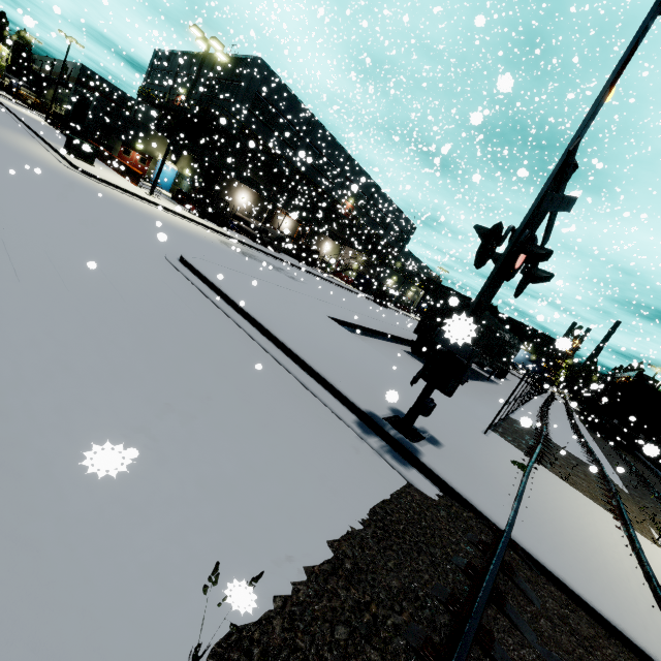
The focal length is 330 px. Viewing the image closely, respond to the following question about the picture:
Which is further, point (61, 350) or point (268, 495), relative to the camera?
point (61, 350)

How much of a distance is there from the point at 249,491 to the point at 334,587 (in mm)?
1125

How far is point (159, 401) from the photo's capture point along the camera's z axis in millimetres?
3814

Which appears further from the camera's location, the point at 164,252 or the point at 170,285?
the point at 164,252

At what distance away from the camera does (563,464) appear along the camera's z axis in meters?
10.4

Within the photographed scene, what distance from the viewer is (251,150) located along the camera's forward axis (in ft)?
108

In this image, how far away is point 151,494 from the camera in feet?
8.87

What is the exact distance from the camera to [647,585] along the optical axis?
5242 mm

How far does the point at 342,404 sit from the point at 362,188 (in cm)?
4756

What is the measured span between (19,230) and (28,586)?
23.2 feet

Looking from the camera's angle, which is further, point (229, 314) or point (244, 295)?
point (244, 295)

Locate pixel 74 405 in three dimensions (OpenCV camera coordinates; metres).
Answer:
(-2.43, 0.71, 3.15)

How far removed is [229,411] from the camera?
4.33 meters

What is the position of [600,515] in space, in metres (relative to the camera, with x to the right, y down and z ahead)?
(5.99, 4.11, 7.33)

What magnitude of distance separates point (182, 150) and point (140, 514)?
39.9m

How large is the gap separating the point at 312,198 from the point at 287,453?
42653 millimetres

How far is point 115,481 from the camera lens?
2.65m

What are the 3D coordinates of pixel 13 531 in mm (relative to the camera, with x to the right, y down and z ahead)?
(-1944, 1233, 2029)

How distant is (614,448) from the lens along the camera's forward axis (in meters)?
21.8

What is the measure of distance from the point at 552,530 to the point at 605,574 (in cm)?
76

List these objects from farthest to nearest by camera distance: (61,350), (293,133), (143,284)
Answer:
(293,133) → (143,284) → (61,350)

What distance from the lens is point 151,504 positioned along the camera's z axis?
8.63ft

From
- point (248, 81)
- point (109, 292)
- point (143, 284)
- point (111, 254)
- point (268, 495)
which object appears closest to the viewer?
point (268, 495)
